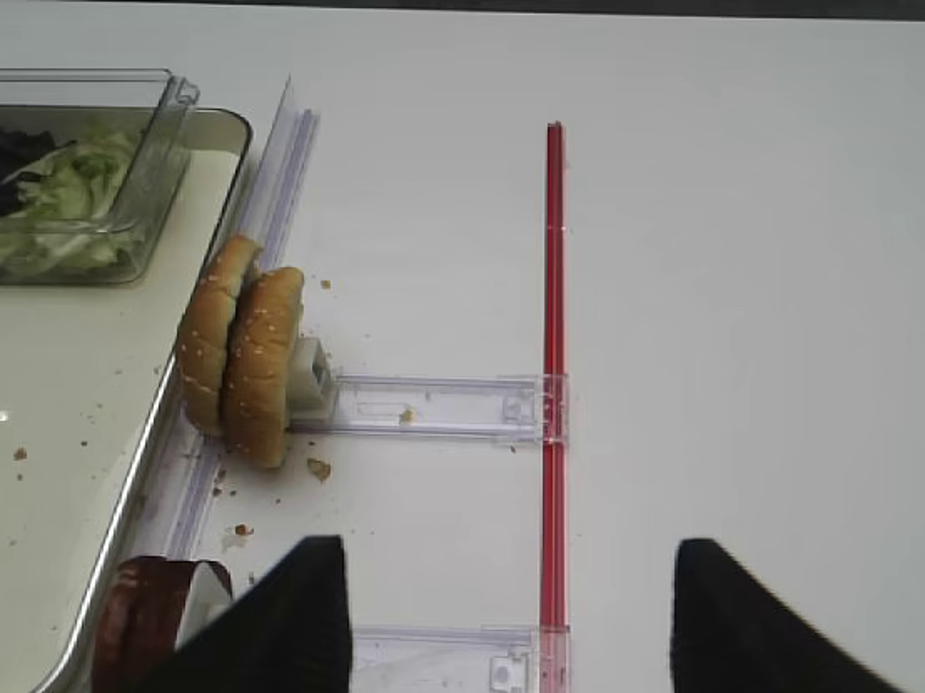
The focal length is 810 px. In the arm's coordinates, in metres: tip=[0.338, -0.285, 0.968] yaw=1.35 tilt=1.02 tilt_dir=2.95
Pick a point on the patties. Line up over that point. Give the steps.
Patties: pixel (142, 620)
Going straight down, the gripper lands: below the picture
Gap right in the picture ≈ -0.133 m
Gap up in the picture ≈ 0.056 m
Picture right, in the arm's axes = (cos(yaw), sin(yaw)) = (cos(1.35), sin(1.35)) = (0.219, 0.976)
Picture up, in the arm's axes = (-sin(yaw), cos(yaw)) = (-0.976, 0.219)
Move = gap right × picture right + gap up × picture up = -0.133 × (0.219, 0.976) + 0.056 × (-0.976, 0.219) = (-0.084, -0.118) m
Goal = tip + move = (0.338, -0.285) + (-0.084, -0.118) = (0.254, -0.403) m
Length of the move = √((-0.084)² + (-0.118)²) = 0.145 m
Lined up already (within 0.02 m)? 0.145 ≥ 0.02, so no
